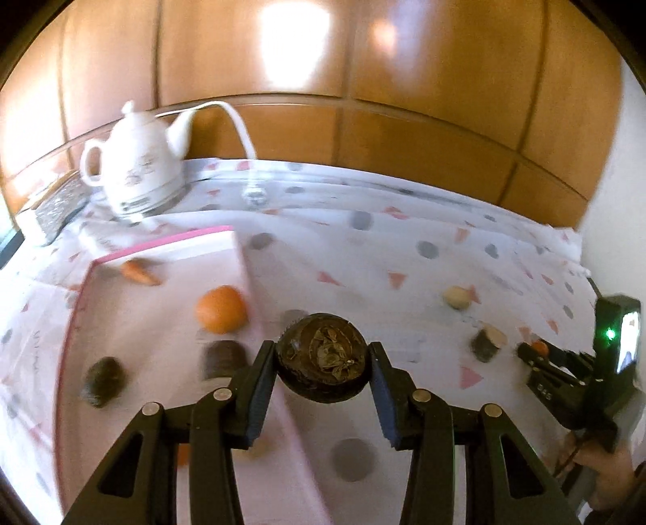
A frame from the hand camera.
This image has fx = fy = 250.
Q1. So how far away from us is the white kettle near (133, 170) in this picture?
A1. Around 25.9 cm.

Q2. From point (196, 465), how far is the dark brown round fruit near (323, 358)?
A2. 6.5 cm

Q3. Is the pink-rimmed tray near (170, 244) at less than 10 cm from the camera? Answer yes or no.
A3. No

